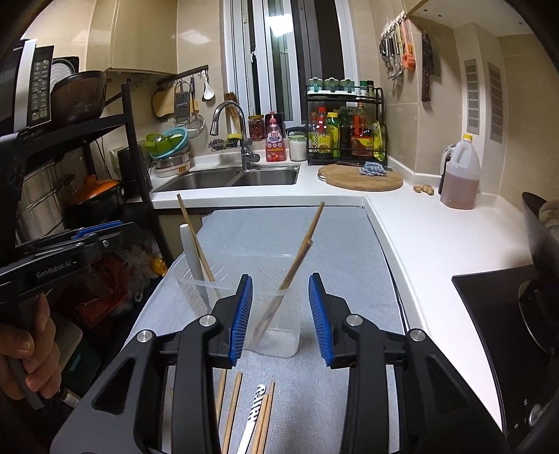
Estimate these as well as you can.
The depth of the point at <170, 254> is 88.4 cm.
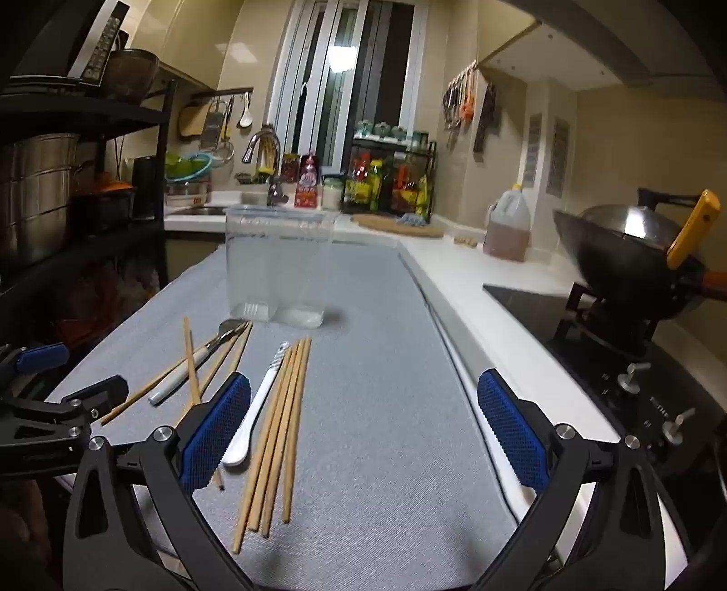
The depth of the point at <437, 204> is 113.6 cm.
